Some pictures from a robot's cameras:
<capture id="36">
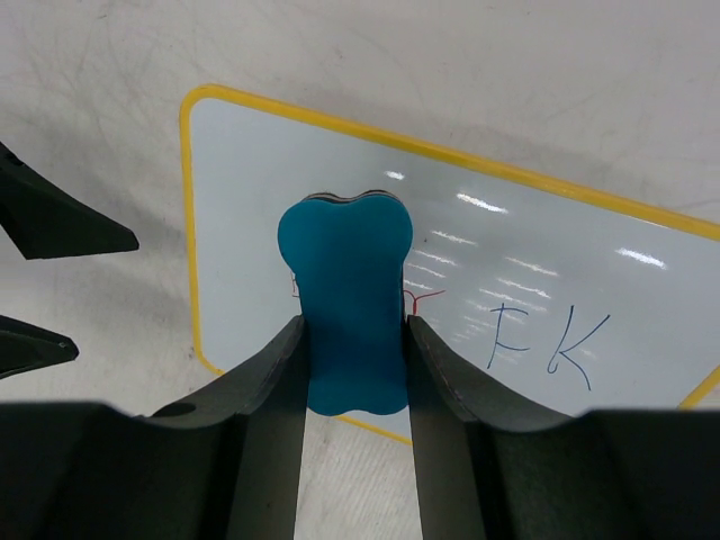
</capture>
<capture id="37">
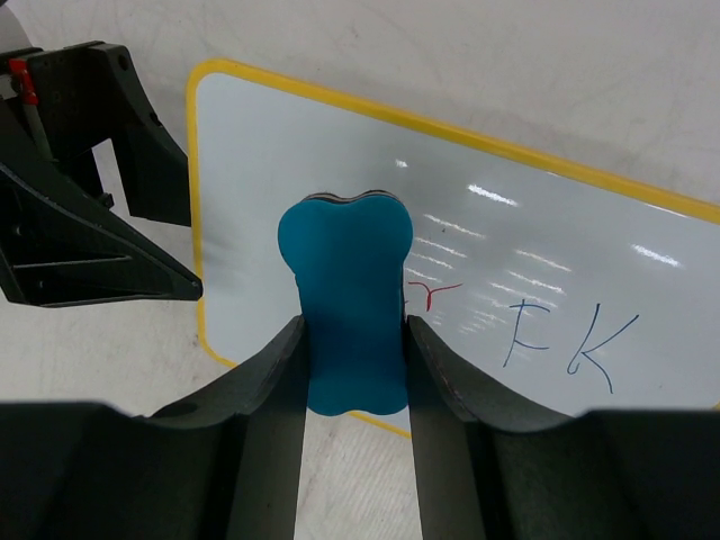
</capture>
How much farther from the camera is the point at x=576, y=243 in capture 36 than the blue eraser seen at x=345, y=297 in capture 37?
7 cm
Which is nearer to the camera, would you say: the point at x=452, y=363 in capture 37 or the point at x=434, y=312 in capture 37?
The point at x=452, y=363 in capture 37
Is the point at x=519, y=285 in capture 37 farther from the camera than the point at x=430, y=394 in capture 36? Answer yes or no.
Yes
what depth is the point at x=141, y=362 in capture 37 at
35 cm
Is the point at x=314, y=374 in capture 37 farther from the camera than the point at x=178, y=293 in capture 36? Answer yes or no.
No
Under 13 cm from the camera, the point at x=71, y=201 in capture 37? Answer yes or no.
No
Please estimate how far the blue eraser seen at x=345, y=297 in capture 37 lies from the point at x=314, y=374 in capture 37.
3 cm
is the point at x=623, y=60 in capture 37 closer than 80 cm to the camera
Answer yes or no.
Yes
